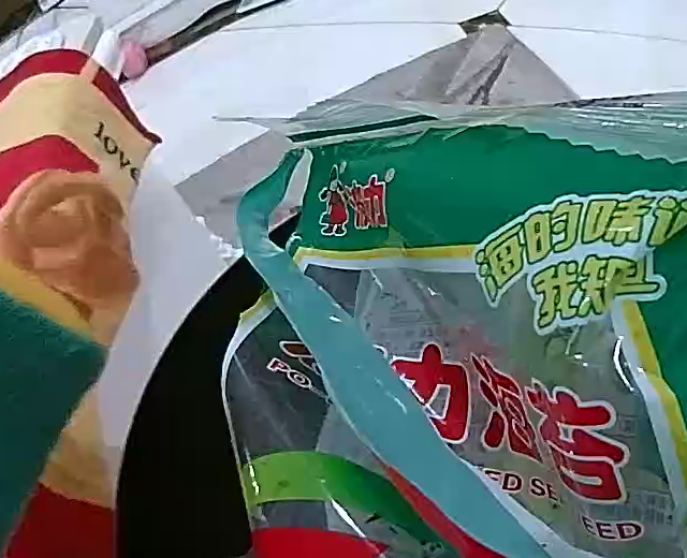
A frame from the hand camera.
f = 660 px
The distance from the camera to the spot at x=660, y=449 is 7 cm.
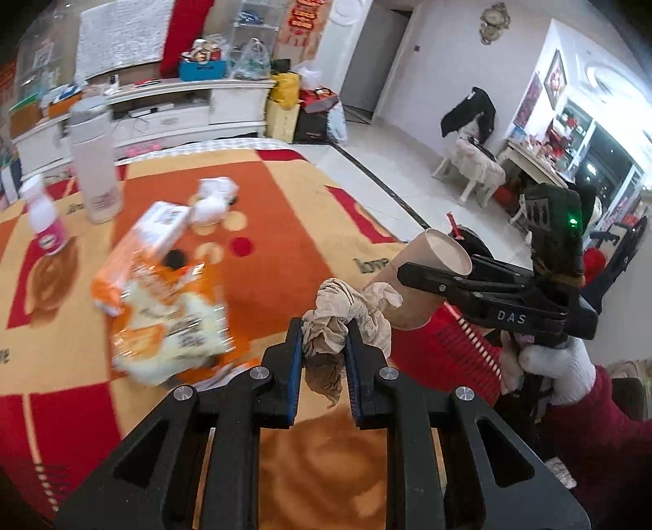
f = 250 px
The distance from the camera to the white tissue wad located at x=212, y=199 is 27 cm.
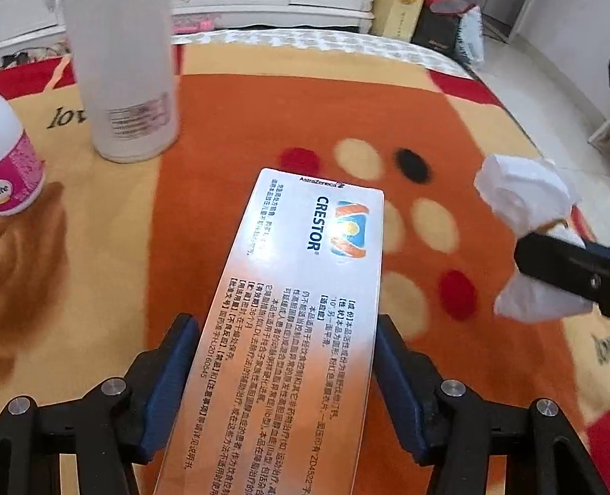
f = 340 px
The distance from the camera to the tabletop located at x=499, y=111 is 32 cm.
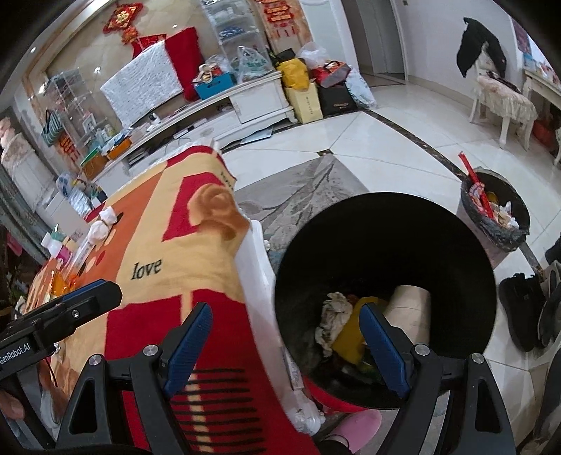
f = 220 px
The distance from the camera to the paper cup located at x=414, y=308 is 22 cm.
